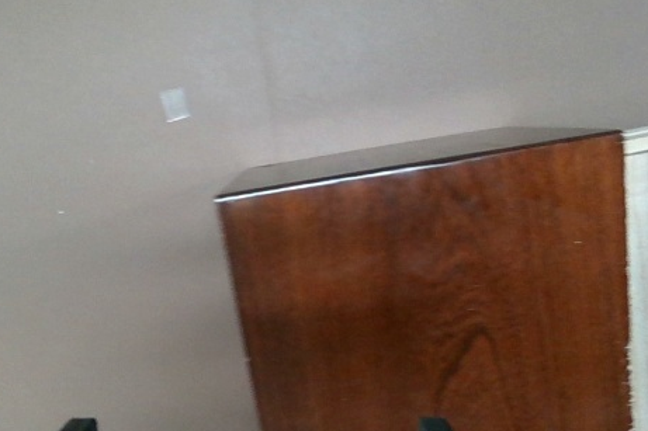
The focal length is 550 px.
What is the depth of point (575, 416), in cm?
37.1
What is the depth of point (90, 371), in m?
0.604
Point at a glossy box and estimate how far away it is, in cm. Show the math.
Pixel: (440, 323)
Edges: (251, 382), (629, 323)
Apparent size = √((629 − 251)² + (382 − 323)²) = 383 px
Actual size ≈ 25.4 cm
Distance = focal length × actual size ÷ apparent size = 550 × 25.4 ÷ 383 = 36.5 cm
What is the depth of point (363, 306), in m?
0.359
